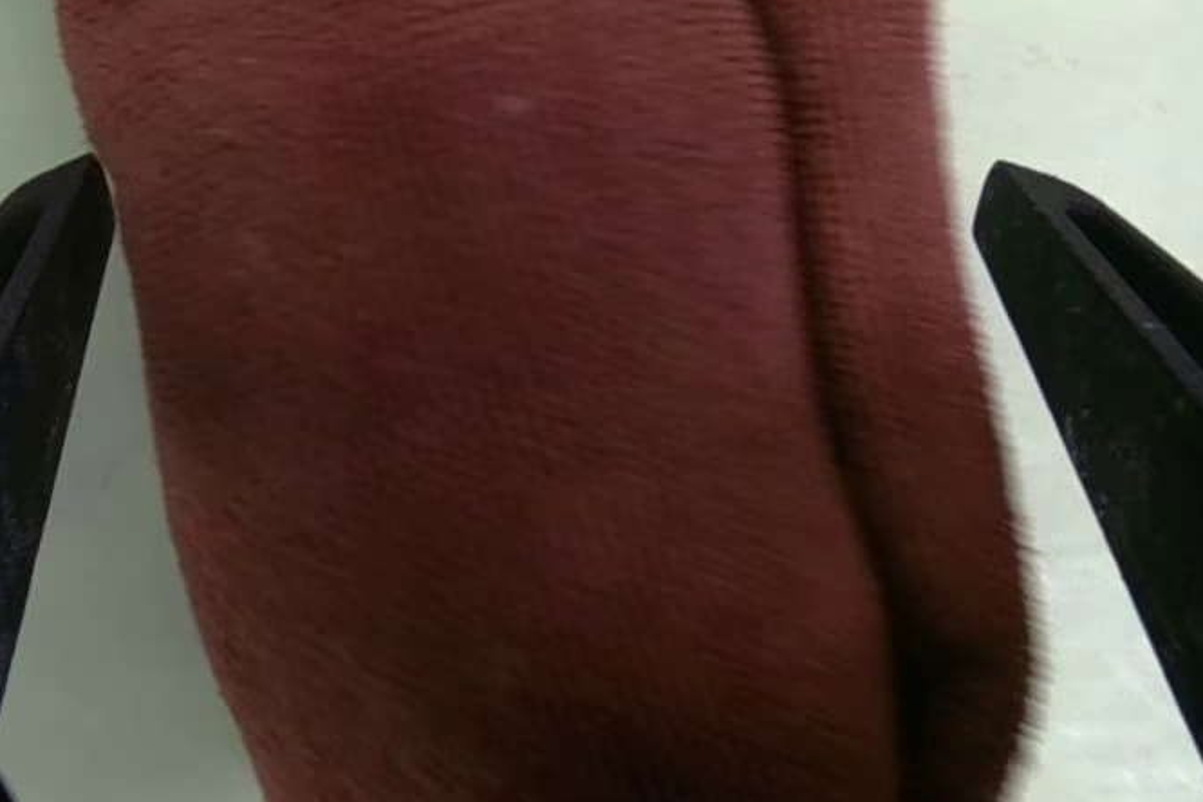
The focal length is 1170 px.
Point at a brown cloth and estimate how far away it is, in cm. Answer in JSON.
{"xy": [513, 300], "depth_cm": 8.5}
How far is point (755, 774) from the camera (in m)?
0.084
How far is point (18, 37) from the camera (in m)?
0.152
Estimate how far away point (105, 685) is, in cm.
15.4
